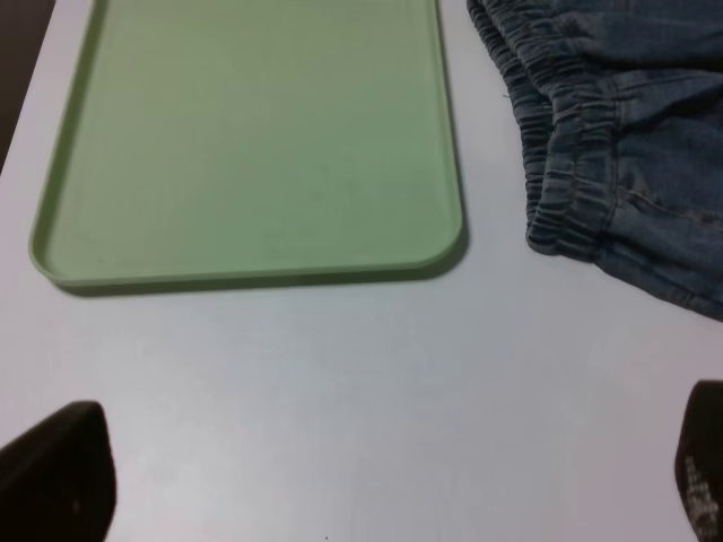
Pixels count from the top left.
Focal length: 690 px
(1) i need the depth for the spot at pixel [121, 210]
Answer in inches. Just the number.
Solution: 17.9
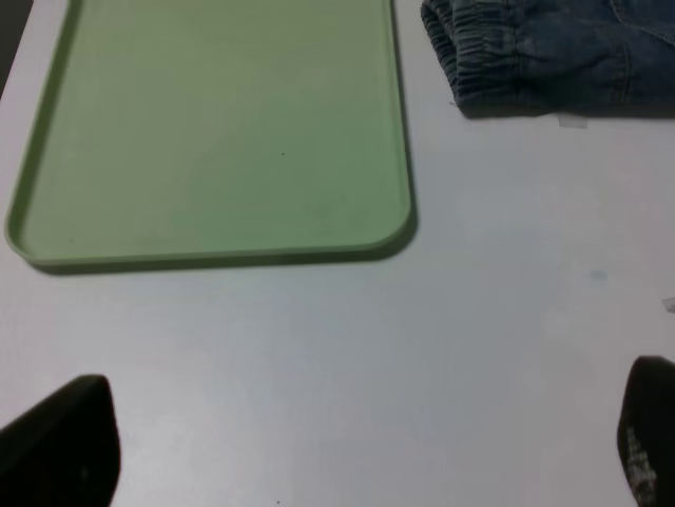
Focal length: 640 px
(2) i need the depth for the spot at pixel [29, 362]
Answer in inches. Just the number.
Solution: 15.3
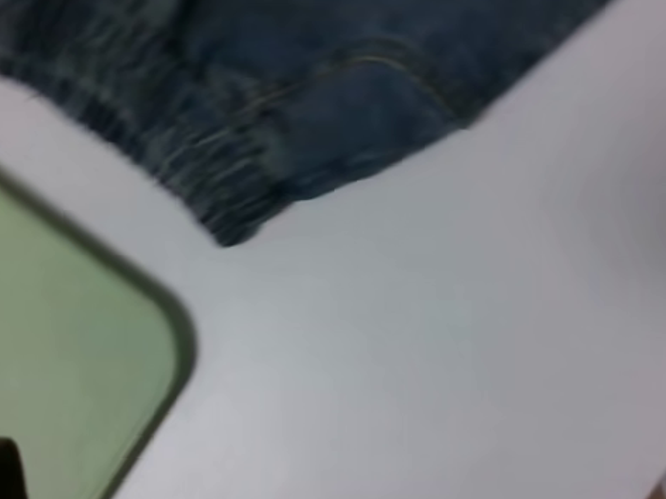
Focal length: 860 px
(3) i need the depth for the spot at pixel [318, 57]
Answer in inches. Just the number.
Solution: 15.9
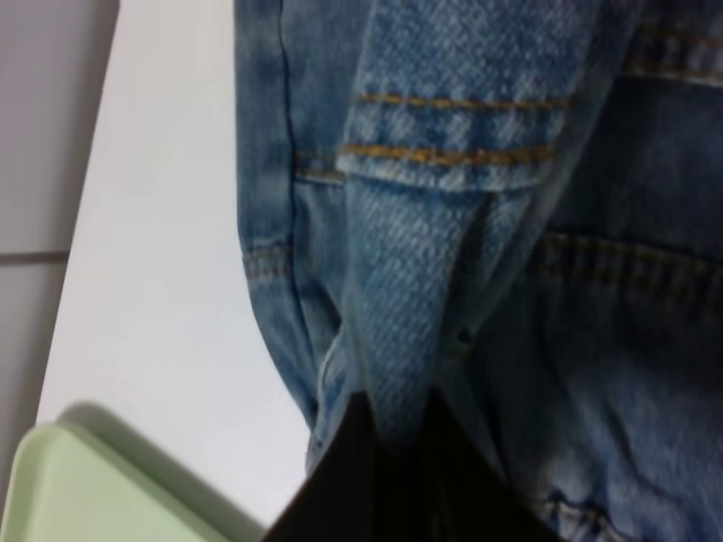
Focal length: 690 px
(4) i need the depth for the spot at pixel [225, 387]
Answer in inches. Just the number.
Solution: 8.6
